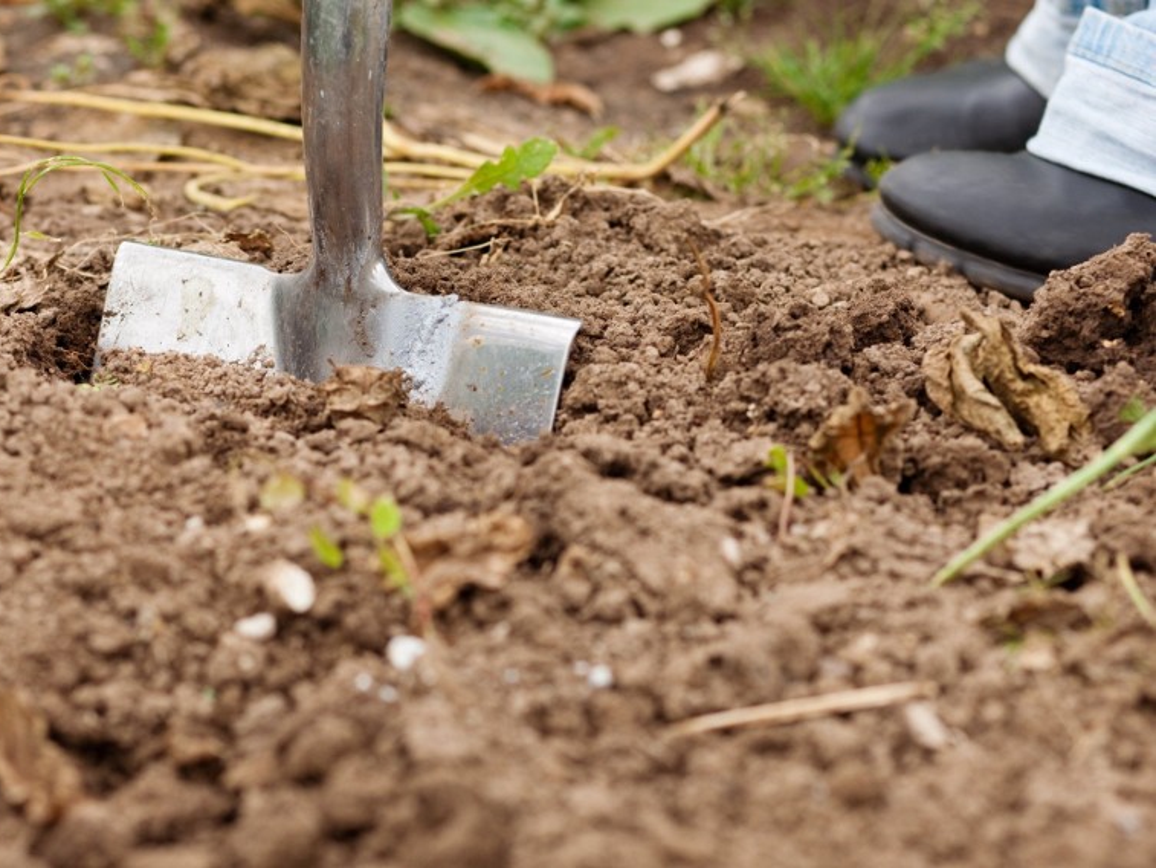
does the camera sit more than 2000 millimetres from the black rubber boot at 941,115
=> No
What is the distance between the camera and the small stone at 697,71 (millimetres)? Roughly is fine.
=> About 1132 millimetres
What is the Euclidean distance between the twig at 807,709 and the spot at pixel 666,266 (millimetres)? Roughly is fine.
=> About 251 millimetres
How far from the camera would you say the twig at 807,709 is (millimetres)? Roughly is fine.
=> About 568 millimetres
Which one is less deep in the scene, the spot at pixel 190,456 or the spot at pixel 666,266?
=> The spot at pixel 190,456
